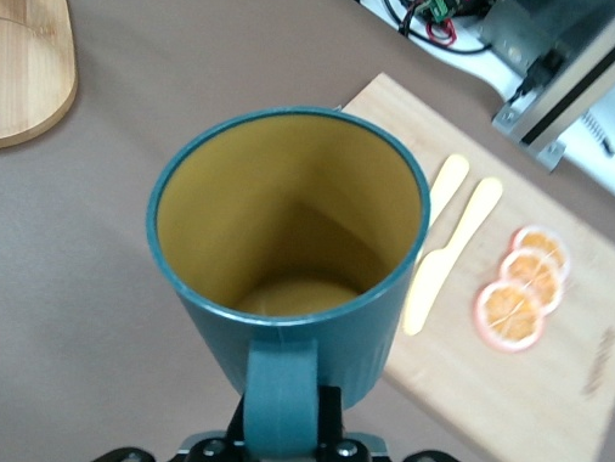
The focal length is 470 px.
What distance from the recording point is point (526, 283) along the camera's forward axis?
384 mm

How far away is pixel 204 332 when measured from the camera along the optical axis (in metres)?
0.141

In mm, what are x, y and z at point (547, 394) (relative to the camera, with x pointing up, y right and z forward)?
(-127, 186, 352)

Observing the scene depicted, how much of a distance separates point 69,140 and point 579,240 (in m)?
0.450

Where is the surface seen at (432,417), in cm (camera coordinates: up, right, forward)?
(-13.8, 9.2, 33.8)

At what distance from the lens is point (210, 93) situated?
431mm

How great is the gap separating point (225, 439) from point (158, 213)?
0.067 metres

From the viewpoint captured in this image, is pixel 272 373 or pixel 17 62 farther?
pixel 17 62

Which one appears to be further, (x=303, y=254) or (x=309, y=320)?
(x=303, y=254)

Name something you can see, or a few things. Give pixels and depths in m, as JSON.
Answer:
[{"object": "handle", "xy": [283, 398], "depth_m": 0.116}]

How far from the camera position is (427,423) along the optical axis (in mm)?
337

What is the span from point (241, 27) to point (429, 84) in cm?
20.0

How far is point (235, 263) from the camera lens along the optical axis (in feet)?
0.638

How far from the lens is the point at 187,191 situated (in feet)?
0.508

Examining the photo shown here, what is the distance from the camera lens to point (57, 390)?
0.297m

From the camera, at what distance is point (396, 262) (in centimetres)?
17.5

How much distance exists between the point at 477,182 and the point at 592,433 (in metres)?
0.226

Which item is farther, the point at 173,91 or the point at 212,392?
the point at 173,91
